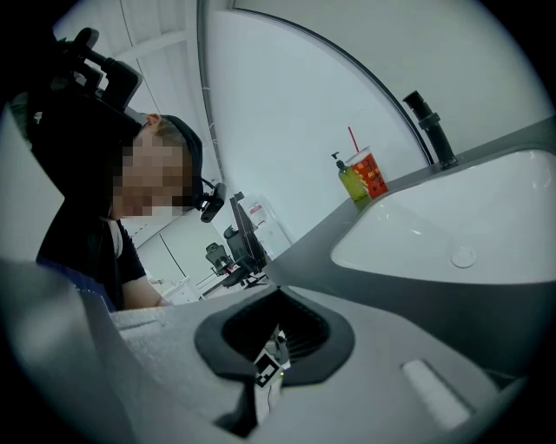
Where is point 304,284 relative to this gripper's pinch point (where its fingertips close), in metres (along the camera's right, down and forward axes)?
(0.054, 0.059, 0.109)

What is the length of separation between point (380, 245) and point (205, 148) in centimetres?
291.9

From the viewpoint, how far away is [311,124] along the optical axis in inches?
21.46

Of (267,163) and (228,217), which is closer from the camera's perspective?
(267,163)

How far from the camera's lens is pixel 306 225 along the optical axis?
4.003ft

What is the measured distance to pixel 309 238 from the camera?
399mm

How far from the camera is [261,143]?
40.46 inches

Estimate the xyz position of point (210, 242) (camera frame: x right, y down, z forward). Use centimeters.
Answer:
(-210.2, 67.0, 379.5)

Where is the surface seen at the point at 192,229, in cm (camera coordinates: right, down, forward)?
(-268.4, 26.3, 367.5)

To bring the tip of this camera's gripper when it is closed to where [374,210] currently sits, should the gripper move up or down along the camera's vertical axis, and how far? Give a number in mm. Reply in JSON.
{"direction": "up", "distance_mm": 80}

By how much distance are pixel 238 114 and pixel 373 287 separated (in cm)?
149.6

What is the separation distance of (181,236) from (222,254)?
1.77 metres

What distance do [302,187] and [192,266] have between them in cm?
424.7

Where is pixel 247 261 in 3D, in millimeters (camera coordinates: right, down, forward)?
(-455, 601, 1858)

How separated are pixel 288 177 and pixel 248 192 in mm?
1434

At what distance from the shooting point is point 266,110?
71.7 cm

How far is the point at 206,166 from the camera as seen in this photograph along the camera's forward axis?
9.729ft

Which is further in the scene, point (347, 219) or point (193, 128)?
point (193, 128)

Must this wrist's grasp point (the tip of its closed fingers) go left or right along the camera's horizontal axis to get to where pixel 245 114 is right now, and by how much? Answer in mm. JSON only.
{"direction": "left", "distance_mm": 274}

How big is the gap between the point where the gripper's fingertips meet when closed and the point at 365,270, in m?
0.14

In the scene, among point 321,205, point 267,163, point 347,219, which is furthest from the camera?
point 267,163

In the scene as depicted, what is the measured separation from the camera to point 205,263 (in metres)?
3.69

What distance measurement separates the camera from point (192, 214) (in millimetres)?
3710

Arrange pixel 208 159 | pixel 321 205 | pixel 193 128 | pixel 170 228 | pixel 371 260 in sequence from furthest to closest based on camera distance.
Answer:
pixel 170 228
pixel 208 159
pixel 193 128
pixel 321 205
pixel 371 260

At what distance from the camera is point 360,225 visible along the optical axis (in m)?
0.27

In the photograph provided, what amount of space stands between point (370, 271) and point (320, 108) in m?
0.64

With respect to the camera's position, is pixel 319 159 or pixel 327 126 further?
pixel 319 159
